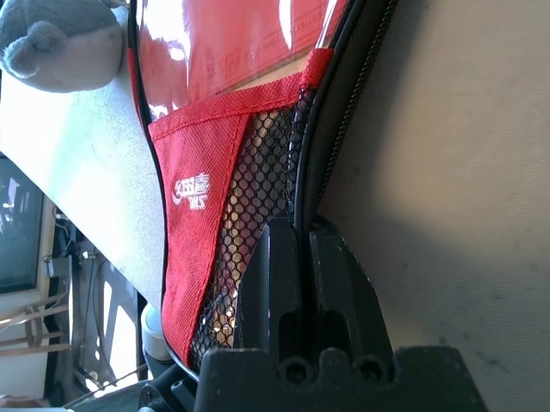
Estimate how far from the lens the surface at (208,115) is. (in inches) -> About 5.6 in.
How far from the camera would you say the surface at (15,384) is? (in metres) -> About 2.292 m.
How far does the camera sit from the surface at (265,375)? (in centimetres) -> About 5.7 cm.
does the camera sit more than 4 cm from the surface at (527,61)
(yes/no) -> Yes.
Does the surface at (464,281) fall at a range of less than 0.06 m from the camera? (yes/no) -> No.
